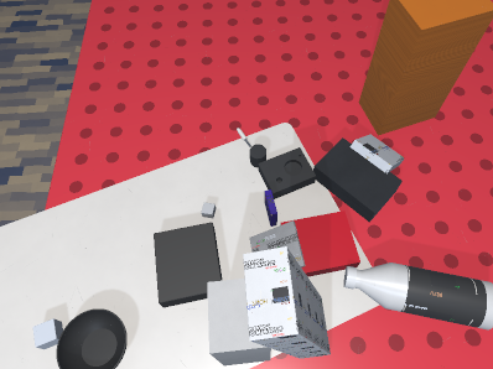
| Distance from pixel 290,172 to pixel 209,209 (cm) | 15 |
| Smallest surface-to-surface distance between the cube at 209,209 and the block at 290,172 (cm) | 9 |
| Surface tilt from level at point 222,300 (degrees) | 0 |
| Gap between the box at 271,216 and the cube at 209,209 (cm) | 8 |
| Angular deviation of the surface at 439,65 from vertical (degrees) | 0 |
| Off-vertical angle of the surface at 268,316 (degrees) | 76 |
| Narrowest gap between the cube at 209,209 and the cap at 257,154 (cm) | 10 |
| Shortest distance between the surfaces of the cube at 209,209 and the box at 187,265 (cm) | 2 |
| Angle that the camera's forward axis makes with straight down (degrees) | 26 |
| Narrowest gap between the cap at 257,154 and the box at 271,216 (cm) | 7 |
